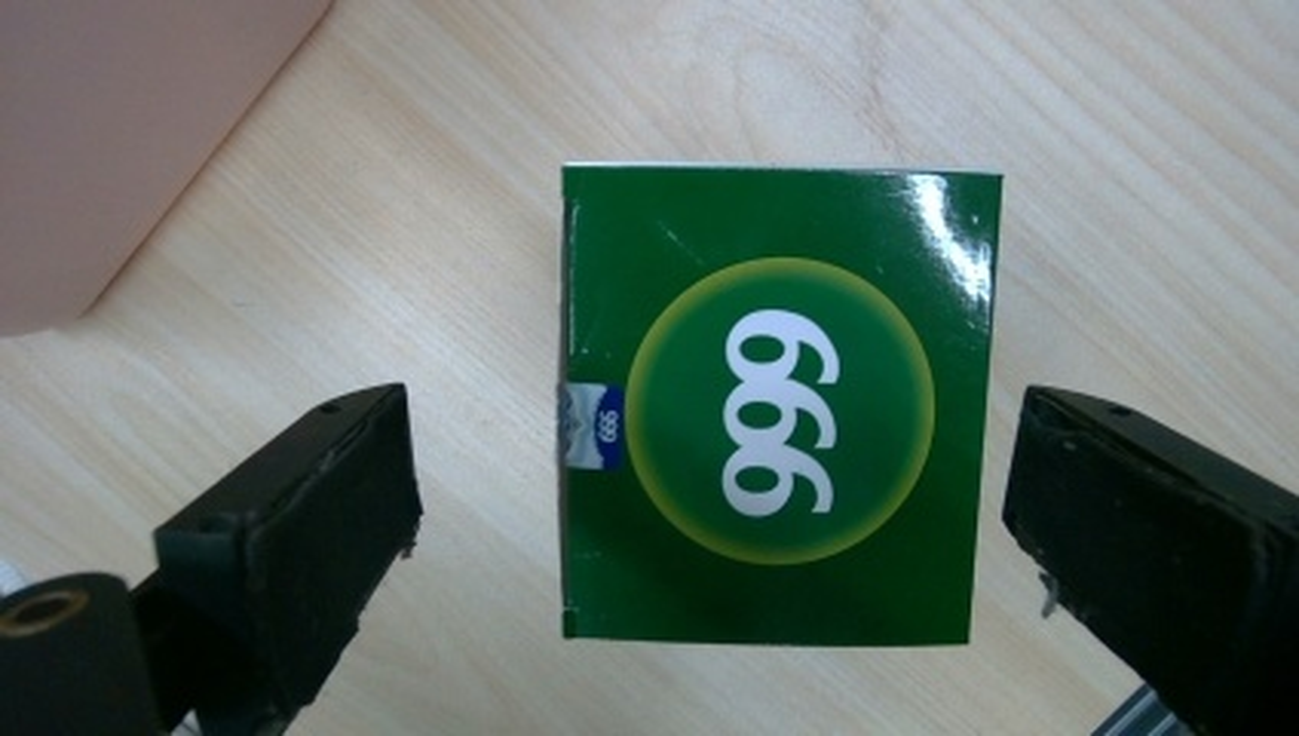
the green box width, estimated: 7.3 cm
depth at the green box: 11.3 cm
